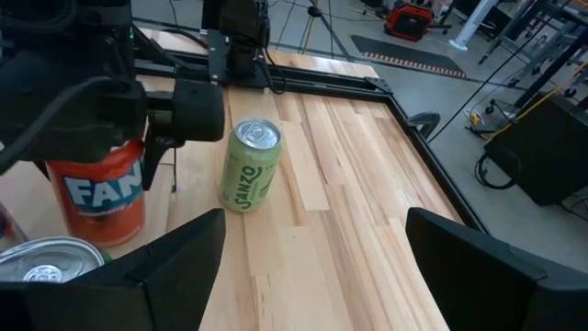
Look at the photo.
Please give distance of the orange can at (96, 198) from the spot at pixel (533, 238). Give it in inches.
94 inches.

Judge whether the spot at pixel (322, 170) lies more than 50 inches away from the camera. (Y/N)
N.

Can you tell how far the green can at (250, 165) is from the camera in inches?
13 inches.

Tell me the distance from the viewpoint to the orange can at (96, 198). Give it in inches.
9 inches.

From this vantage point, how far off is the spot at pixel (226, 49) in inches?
26 inches.

